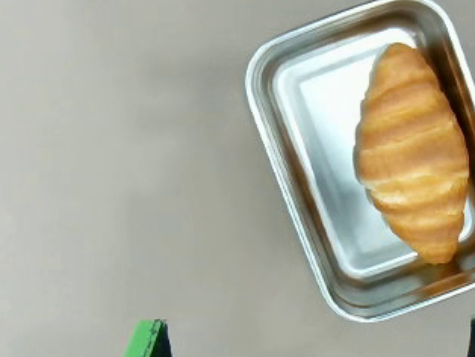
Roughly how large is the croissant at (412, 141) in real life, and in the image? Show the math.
Real size ≈ 12.7 cm
Edge pixels: (412, 49), (412, 247)
Size in the image = 247 - 49 = 198 px
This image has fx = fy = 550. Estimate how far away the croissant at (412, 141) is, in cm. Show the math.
Depth = focal length * real size / size in the image = 550 * 12.7 / 198 = 35.3 cm
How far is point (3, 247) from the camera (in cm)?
39.9
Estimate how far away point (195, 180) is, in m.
0.381
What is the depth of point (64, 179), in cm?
38.5
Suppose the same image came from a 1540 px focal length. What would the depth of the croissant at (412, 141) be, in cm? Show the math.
Depth = focal length * real size / size in the image = 1540 * 12.7 / 198 = 98.8 cm
